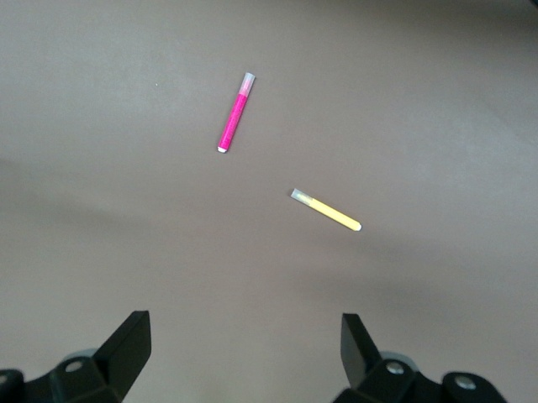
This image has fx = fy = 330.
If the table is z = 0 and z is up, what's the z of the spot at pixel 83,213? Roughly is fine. 0 centimeters
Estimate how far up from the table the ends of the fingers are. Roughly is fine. 40 centimeters
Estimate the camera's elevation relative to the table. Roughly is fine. 56 centimeters
